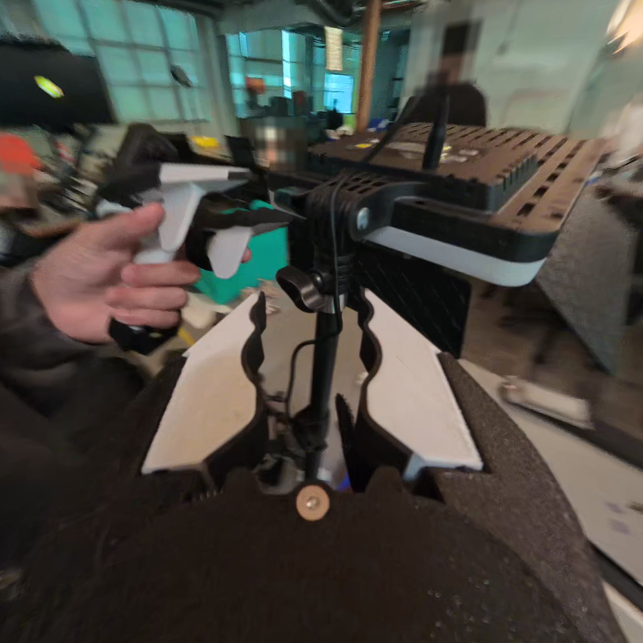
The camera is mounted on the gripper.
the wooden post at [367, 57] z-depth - 476.6 cm
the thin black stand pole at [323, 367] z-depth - 25.1 cm
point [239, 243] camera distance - 24.1 cm
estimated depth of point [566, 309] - 76.7 cm
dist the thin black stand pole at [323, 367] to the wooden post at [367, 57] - 640.7 cm
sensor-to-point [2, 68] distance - 385.5 cm
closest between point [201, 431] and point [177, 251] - point [201, 431]
